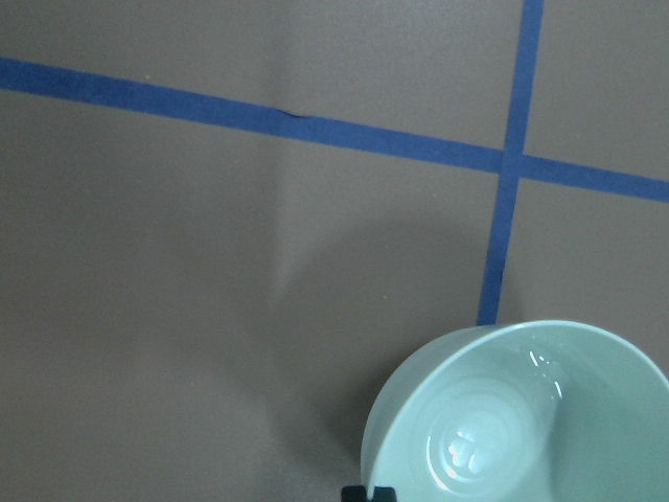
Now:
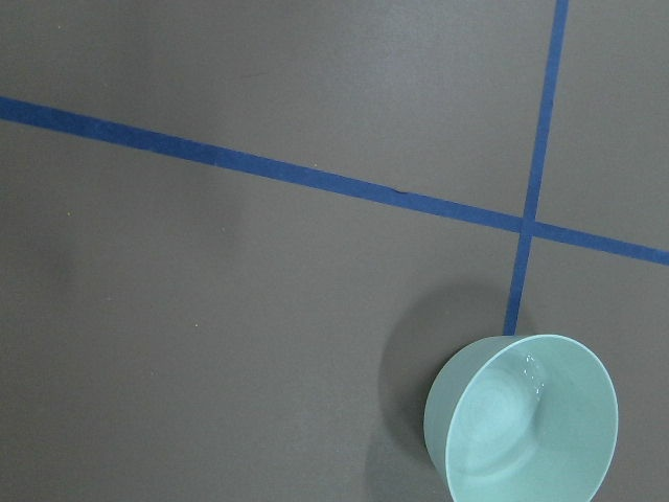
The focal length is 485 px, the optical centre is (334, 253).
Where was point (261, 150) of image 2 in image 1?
[50, 55]
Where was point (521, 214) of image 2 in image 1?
[500, 146]
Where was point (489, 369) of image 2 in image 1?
[459, 375]
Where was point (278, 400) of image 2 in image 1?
[120, 438]
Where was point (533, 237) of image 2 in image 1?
[521, 180]
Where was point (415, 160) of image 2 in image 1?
[319, 64]
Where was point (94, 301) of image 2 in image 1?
out of view
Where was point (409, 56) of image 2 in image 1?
out of view
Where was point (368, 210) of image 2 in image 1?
[244, 146]
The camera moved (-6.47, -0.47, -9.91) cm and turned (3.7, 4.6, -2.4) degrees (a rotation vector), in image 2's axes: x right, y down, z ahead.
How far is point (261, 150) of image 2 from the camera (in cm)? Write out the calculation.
Same point in image 1: (50, 55)
Lens distortion: small
Without the rotation = (50, 55) rotated by (-3.7, -4.6, 2.4) degrees = (12, 69)
Shift in x = 12 - 261 = -249 px
Pixels from centre = 12 - 334 = -322 px
Depth = (focal length * move right - pixels from centre * move ahead) / shift = (485 * (-6.47) - (-322) * (-9.91)) / (-249) = (-3137.95 - 3191.02) / (-249) = -6328.97 / (-249) = 25.4 cm
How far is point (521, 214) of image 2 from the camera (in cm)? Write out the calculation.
Same point in image 1: (500, 146)
Lens distortion: small
Without the rotation = (500, 146) rotated by (-3.7, -4.6, 2.4) degrees = (459, 187)
Shift in x = 459 - 521 = -62 px
Pixels from centre = 459 - 334 = 125 px
Depth = (focal length * move right - pixels from centre * move ahead) / shift = (485 * (-6.47) - 125 * (-9.91)) / (-62) = (-3137.95 - (-1238.75)) / (-62) = -1899.2 / (-62) = 30.6 cm
